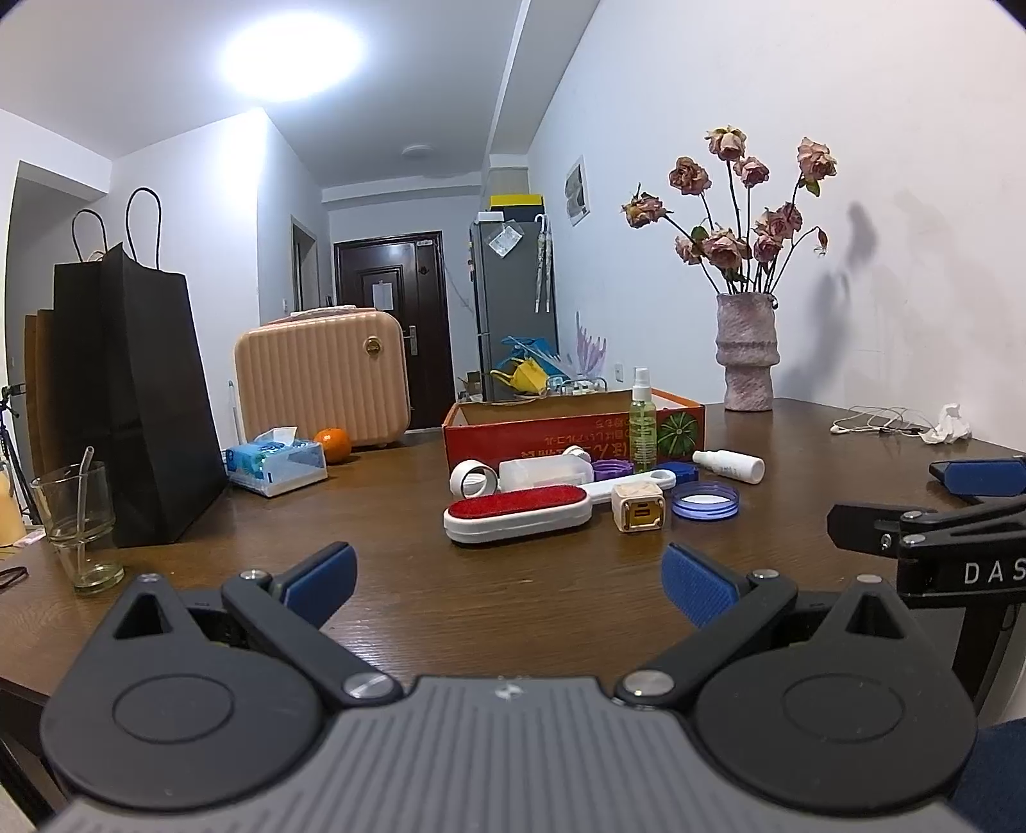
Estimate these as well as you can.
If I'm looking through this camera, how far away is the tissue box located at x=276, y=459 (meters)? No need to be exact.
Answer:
About 0.58 m from the camera.
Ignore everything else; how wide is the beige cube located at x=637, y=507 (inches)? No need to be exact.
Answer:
Something like 2 in.
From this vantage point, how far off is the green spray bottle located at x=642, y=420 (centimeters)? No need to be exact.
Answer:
54 cm, roughly.
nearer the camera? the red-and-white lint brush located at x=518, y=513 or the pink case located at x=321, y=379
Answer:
That's the red-and-white lint brush.
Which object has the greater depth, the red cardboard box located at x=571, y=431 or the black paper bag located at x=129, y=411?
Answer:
The red cardboard box.
